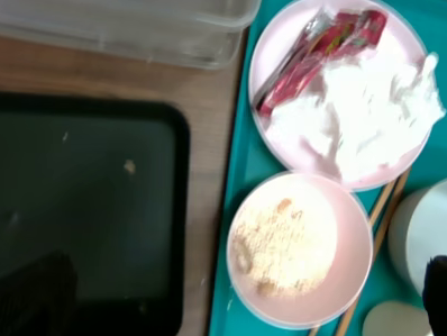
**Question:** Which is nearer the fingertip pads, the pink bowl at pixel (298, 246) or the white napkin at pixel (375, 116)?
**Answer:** pink bowl

